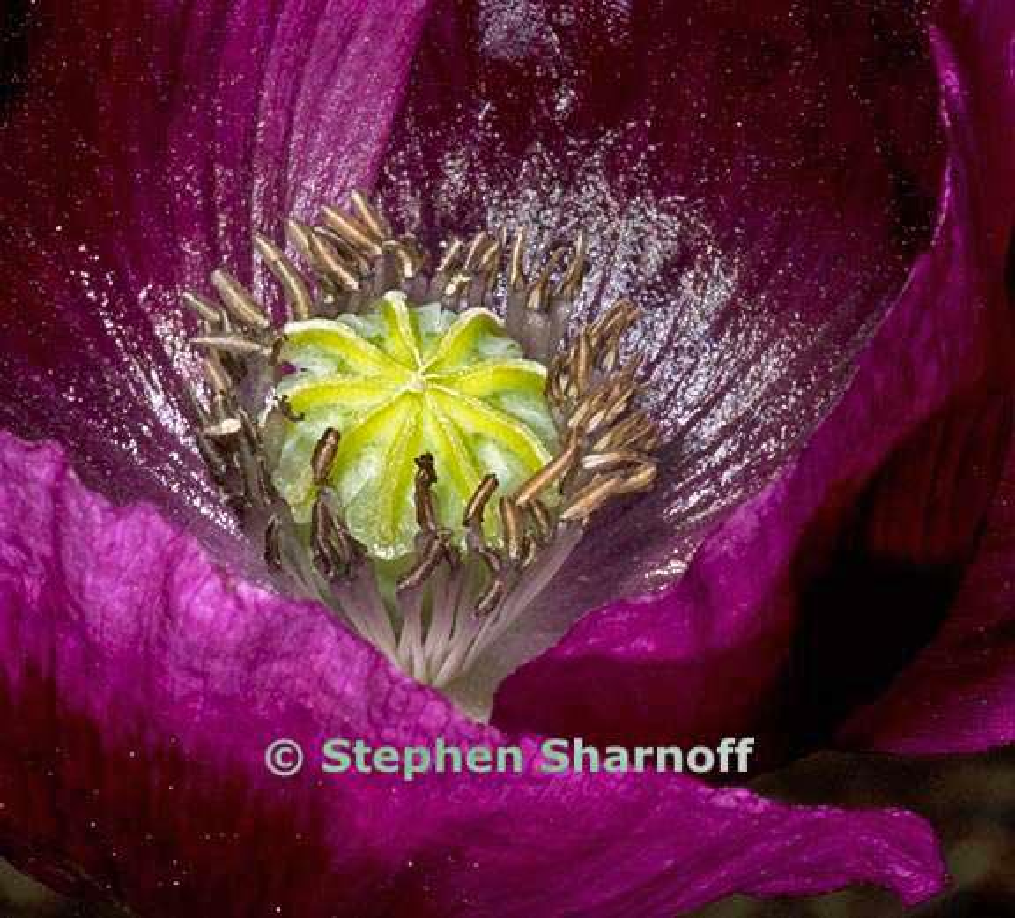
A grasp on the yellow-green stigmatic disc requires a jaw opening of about 0.5 in.
